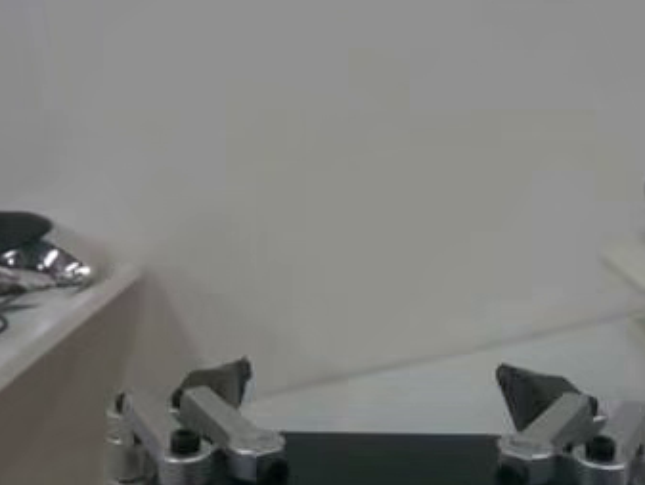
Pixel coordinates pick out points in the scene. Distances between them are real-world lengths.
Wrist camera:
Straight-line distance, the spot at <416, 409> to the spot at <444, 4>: 431 millimeters.
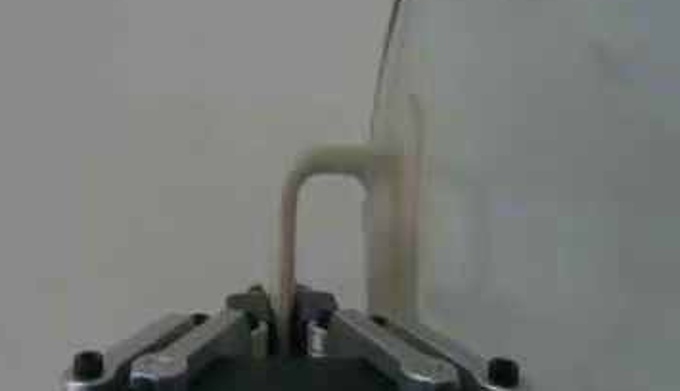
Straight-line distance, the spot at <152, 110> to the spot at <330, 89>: 153 millimeters.
